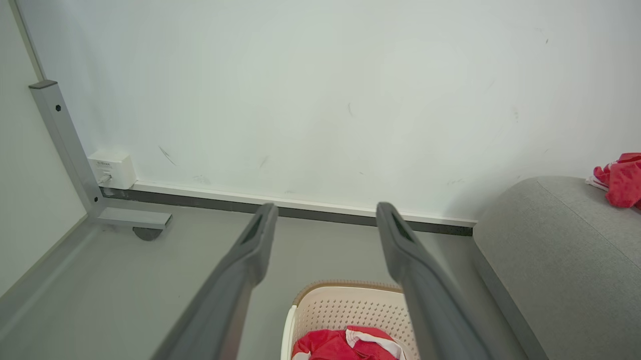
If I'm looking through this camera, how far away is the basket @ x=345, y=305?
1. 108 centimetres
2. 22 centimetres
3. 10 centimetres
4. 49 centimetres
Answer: 4
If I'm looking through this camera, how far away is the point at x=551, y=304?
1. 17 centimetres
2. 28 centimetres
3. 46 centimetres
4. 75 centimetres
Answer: 3
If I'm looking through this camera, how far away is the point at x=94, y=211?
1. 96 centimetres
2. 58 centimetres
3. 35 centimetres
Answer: 2
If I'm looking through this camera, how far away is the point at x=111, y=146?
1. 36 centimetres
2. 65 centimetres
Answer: 2
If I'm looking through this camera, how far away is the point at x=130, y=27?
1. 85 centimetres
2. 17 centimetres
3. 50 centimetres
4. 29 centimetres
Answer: 3
